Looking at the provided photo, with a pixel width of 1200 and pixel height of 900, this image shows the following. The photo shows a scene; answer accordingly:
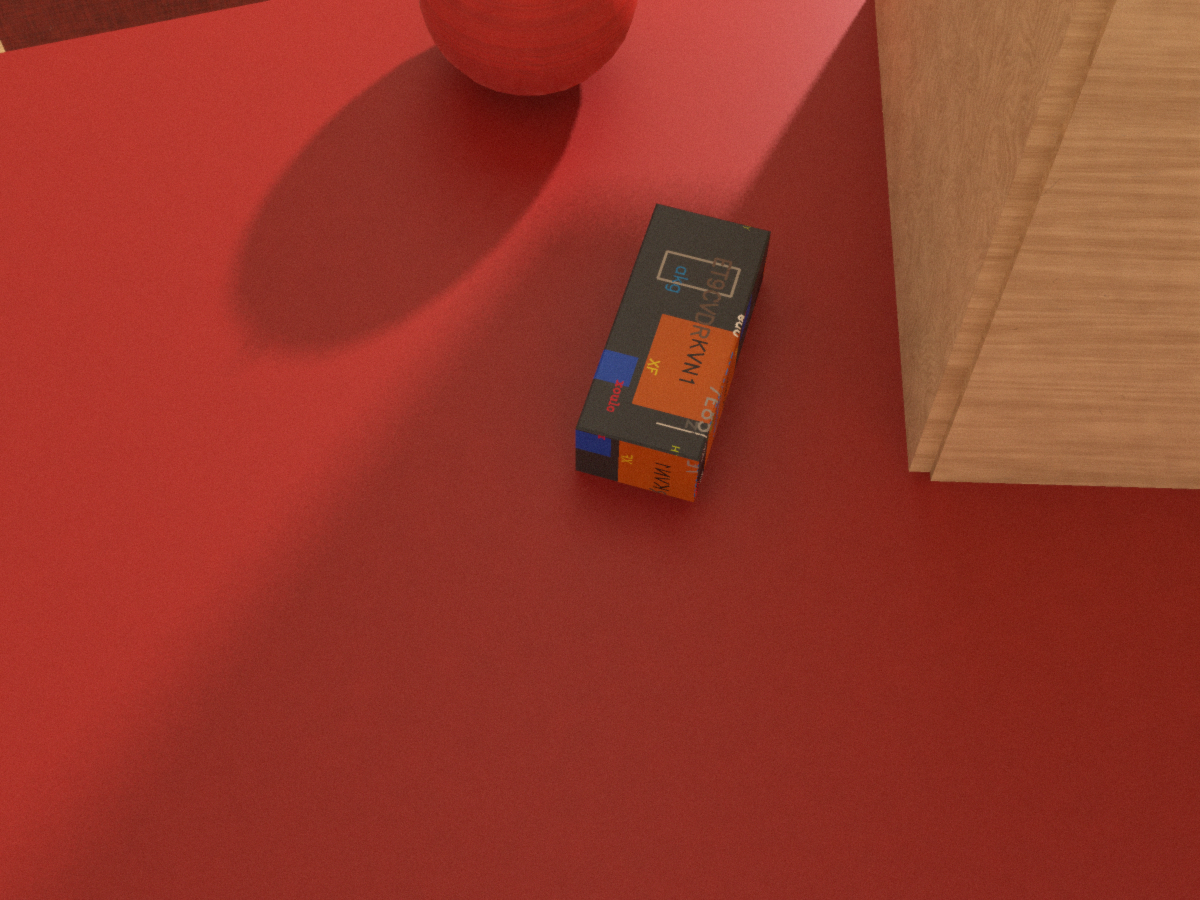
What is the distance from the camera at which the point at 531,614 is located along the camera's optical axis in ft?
1.769

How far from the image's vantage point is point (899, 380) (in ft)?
1.920

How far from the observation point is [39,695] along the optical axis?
0.524 m

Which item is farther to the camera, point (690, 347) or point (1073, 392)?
point (690, 347)

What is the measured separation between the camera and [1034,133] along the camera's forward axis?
0.414 m

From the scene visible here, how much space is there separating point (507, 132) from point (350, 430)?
14.3 centimetres

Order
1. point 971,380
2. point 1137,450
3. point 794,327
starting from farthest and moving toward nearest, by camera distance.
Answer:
1. point 794,327
2. point 1137,450
3. point 971,380

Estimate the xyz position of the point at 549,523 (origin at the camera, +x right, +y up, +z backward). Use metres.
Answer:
(-0.017, -0.025, -0.556)

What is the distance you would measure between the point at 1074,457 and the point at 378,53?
31.3 cm

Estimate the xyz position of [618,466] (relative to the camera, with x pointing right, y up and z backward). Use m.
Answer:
(0.006, -0.006, -0.554)

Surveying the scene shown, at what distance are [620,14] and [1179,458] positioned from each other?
25.4 cm

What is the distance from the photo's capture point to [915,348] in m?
0.562

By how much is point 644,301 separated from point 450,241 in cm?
9.0

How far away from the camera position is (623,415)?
542mm

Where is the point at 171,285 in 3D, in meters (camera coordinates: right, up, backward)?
(-0.156, 0.060, -0.602)

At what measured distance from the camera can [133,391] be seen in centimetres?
58.0

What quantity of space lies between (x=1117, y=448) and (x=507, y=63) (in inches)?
10.04

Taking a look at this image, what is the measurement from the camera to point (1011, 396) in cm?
51.6

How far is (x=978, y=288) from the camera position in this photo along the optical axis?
0.472 meters

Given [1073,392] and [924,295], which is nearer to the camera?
[1073,392]

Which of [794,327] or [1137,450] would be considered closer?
[1137,450]

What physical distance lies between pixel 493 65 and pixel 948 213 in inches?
7.38

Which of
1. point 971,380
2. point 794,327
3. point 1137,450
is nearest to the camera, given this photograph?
point 971,380
